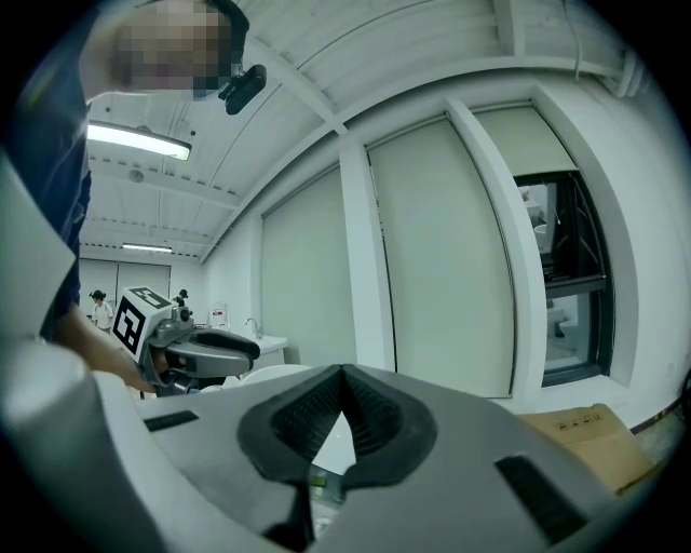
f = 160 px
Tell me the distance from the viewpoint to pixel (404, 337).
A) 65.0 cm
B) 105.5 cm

B)

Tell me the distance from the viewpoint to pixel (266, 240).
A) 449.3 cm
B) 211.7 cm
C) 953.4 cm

B)

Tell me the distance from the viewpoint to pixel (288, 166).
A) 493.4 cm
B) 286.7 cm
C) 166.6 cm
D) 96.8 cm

C)

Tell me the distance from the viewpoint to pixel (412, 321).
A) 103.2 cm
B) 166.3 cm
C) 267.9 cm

A)

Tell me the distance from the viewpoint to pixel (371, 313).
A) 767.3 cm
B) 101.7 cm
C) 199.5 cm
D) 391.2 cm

B)

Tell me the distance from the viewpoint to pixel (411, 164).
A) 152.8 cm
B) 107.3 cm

B)

